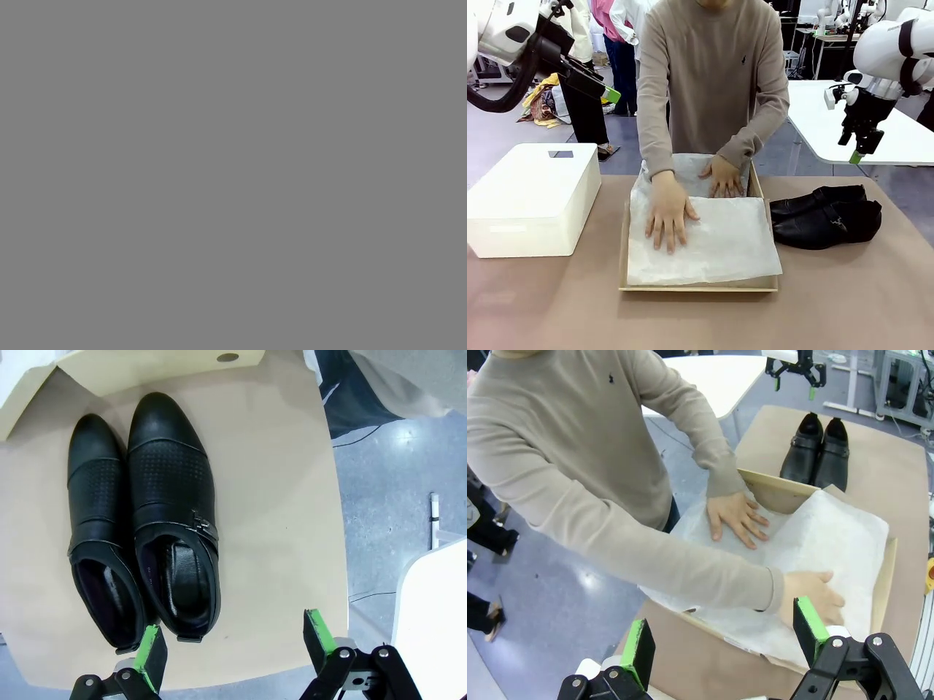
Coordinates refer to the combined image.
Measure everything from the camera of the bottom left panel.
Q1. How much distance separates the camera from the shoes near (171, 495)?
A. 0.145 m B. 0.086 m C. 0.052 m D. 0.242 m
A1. D.

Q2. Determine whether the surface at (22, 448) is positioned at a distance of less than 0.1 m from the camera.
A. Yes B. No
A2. B.

